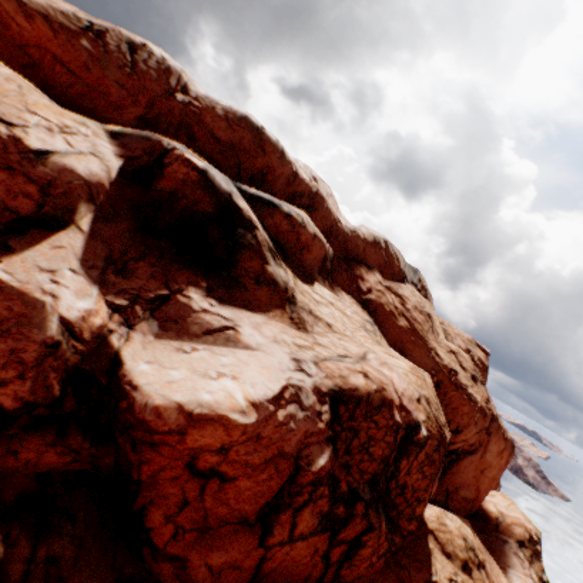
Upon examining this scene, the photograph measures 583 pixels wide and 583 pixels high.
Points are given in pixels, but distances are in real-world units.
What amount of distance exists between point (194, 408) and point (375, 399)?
7852mm

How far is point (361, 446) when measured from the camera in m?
17.1

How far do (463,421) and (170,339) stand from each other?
2297 cm

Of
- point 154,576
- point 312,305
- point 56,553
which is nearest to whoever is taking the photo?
point 56,553

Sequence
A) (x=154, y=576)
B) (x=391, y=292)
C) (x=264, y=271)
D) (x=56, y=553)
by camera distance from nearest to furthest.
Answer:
1. (x=56, y=553)
2. (x=154, y=576)
3. (x=264, y=271)
4. (x=391, y=292)

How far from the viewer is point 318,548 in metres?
16.1

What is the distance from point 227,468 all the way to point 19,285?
26.3 ft

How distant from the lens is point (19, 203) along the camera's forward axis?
55.5ft

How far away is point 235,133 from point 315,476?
19654mm

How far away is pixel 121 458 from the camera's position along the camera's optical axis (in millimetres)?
14049

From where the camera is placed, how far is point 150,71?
2696 centimetres

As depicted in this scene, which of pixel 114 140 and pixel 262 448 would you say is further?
pixel 114 140

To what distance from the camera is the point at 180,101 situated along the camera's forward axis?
88.4 ft

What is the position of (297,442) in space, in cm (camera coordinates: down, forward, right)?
(531, 1567, 26)

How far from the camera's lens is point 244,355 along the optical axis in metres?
17.5

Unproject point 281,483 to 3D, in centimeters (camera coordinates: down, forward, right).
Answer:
(655, 1516, -28)

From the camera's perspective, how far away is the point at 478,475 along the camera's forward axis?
118 feet

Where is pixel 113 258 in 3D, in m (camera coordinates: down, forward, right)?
(-1.11, 18.05, -6.40)

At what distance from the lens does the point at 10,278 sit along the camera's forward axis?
1445 cm

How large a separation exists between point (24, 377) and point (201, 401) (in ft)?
15.4

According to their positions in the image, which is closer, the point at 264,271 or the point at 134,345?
the point at 134,345

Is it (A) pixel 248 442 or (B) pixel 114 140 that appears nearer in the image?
(A) pixel 248 442

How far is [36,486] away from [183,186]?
518 inches
